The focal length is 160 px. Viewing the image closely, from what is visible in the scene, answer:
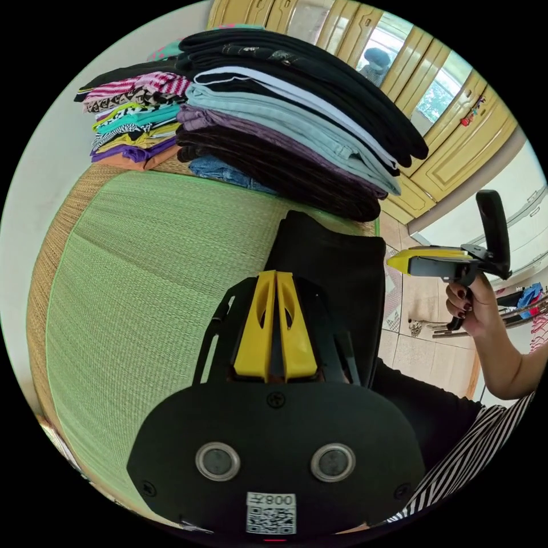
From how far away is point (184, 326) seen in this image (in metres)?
0.201

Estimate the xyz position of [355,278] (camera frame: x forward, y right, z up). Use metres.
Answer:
(0.227, 0.117, 0.001)

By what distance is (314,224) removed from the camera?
249 mm

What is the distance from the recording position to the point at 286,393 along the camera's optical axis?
48 mm

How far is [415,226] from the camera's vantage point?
1.076 meters

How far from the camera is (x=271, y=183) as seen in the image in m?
0.233

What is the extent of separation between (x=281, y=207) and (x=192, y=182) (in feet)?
0.612

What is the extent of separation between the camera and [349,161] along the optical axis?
19.5 centimetres

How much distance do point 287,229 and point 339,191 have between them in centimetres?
10.8

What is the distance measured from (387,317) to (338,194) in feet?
3.178

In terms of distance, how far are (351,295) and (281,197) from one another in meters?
0.208

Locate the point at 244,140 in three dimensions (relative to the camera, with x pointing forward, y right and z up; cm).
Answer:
(18.3, -5.0, 20.8)

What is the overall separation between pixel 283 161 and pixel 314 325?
236mm

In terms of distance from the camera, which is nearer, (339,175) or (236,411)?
(236,411)

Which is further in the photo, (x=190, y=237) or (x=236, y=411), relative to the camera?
(x=190, y=237)

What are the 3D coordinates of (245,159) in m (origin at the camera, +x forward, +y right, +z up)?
(0.205, -0.050, 0.185)

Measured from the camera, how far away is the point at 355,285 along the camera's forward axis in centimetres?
22.4

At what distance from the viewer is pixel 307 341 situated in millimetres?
73

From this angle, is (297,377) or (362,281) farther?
(362,281)

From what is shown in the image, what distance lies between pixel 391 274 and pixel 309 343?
1.204m

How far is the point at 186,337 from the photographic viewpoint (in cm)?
19.8
